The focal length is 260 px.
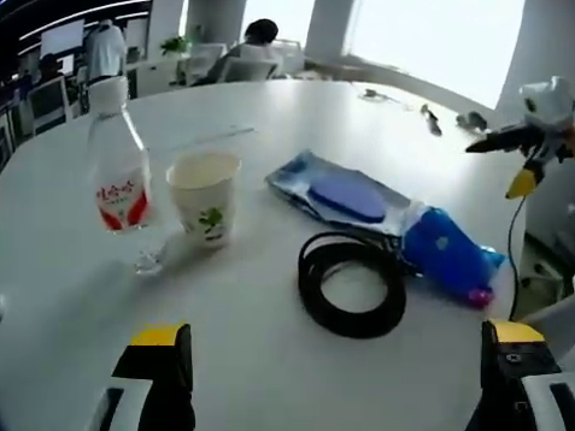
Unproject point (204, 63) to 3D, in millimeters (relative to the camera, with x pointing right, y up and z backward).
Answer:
(-1086, 1830, -2609)

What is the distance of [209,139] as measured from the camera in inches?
19.32

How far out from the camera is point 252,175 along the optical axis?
15.28 inches

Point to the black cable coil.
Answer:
[352,284]

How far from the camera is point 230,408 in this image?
0.141m

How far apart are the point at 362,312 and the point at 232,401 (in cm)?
13.8

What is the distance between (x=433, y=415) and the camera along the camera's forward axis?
0.426 ft

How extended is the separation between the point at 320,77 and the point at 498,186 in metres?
2.035

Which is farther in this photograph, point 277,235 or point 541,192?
point 541,192

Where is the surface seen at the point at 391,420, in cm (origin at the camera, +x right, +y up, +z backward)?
(6.9, -15.4, -13.3)

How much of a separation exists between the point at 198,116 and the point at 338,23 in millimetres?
2605

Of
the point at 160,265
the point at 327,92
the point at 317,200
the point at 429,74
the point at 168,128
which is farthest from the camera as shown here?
the point at 429,74

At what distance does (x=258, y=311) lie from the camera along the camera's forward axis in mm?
210

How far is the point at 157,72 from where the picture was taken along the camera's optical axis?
2.379 m

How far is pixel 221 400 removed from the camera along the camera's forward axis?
145mm

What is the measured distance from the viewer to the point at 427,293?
23.2 centimetres

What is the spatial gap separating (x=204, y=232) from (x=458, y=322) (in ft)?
0.893

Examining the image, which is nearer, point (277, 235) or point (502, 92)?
point (277, 235)
